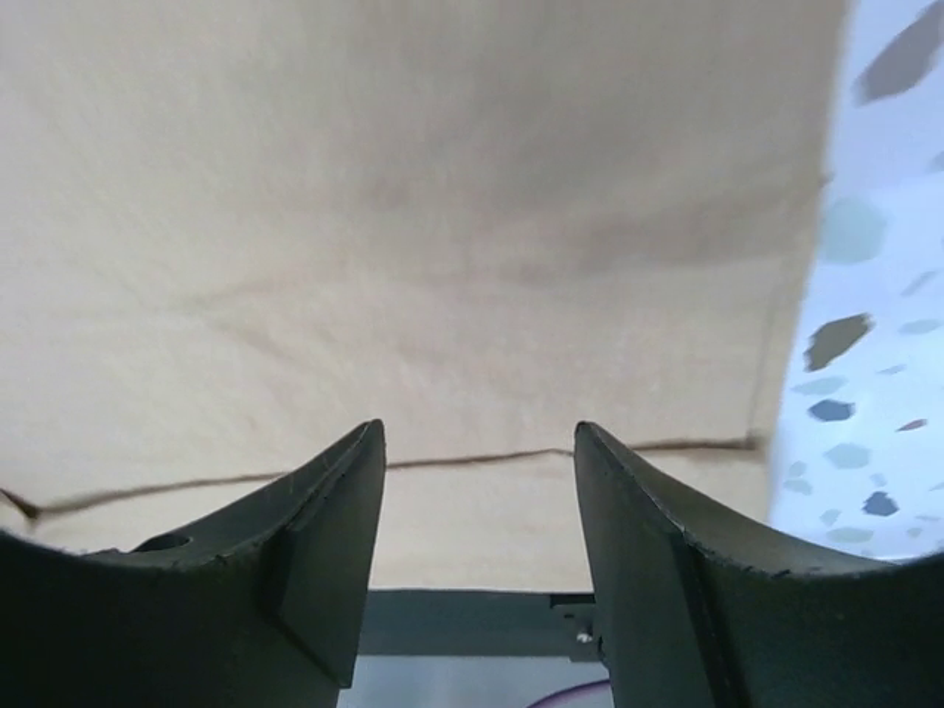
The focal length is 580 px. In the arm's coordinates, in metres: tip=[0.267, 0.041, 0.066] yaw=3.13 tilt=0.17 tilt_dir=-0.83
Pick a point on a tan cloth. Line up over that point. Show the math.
Tan cloth: at (483, 224)
Going straight down, the gripper lands at: (501, 295)
Gap right in the image ~ -0.006 m
Gap up in the image ~ 0.027 m
Image right, in the arm's axes = (cos(yaw), sin(yaw)) = (cos(3.13), sin(3.13)) = (-1.000, 0.012)
Image up, in the arm's axes = (-sin(yaw), cos(yaw)) = (-0.012, -1.000)
Move = gap right * image right + gap up * image up = -0.006 * (-1.000, 0.012) + 0.027 * (-0.012, -1.000) = (0.006, -0.027) m
Goal = tip + move = (0.267, 0.041) + (0.006, -0.027) = (0.273, 0.014) m
Distance to move = sqrt(0.006**2 + (-0.027)**2) = 0.028 m
Already lined up (within 0.02 m)? 0.028 >= 0.02, so no
